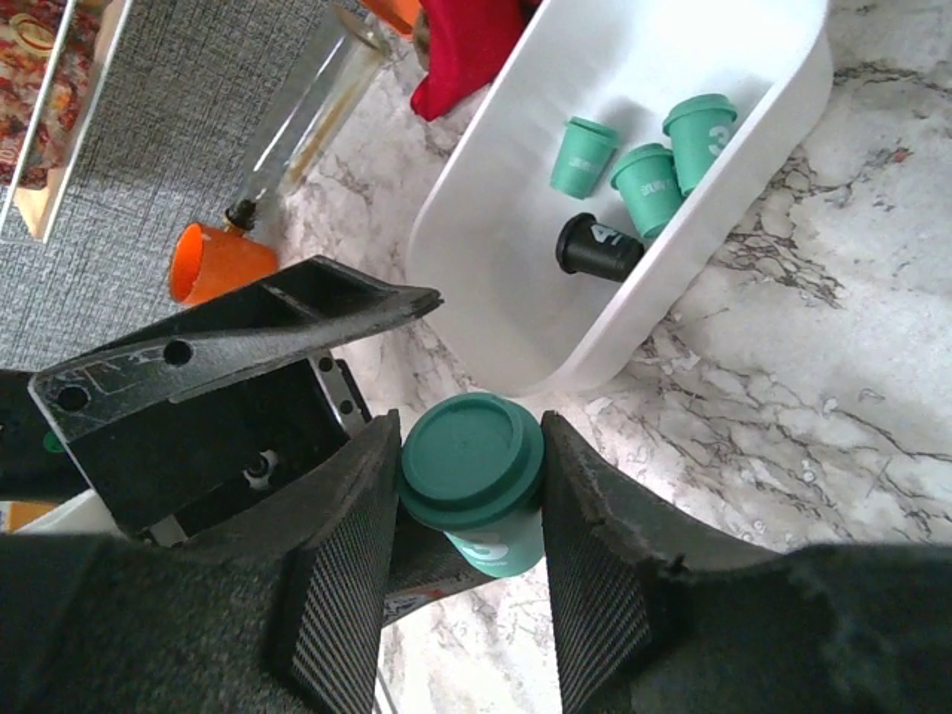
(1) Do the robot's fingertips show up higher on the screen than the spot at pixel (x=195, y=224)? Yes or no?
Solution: No.
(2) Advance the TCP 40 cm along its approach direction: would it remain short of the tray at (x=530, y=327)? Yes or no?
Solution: No.
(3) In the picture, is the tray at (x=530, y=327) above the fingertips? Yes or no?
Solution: Yes.
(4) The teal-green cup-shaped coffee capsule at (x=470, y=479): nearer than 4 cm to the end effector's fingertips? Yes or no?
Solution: Yes.
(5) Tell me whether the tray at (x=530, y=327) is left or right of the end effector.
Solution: Right.
